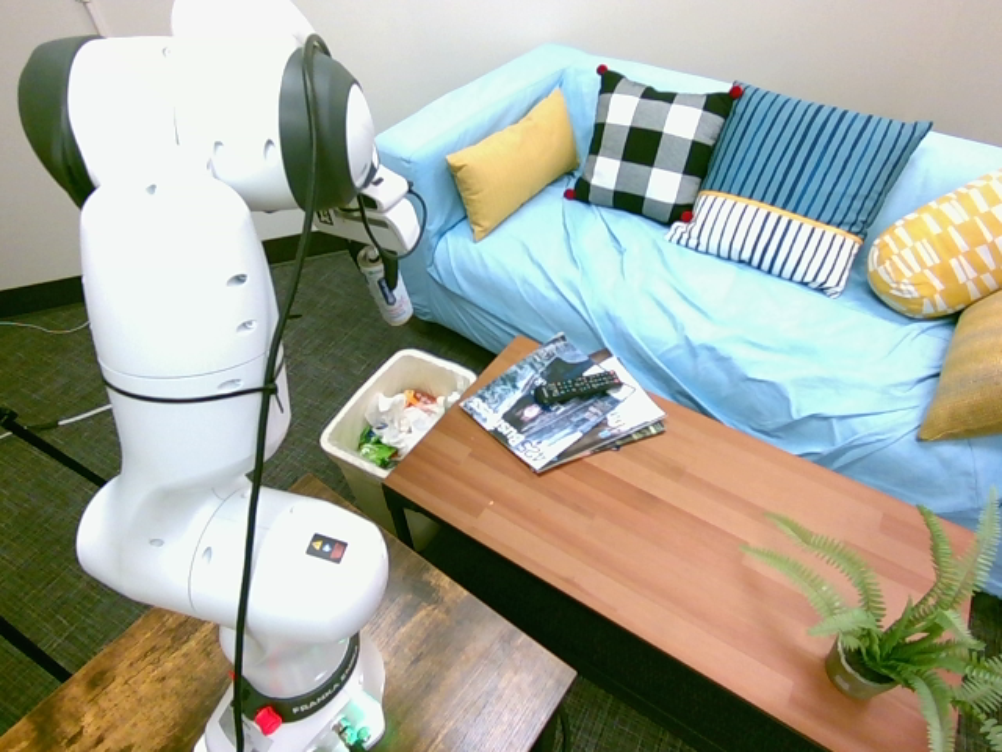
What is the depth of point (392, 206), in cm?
89.3
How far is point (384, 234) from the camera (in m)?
0.942
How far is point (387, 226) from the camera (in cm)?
92.9
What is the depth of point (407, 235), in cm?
92.6
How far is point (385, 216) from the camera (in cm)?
90.0
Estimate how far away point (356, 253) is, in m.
1.026
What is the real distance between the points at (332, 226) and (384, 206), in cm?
15.8
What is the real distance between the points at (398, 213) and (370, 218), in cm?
5.9
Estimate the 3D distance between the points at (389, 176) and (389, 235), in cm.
8.7
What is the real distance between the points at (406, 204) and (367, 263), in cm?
17.0
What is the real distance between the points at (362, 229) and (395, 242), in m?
0.064
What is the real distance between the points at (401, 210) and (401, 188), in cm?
3.1
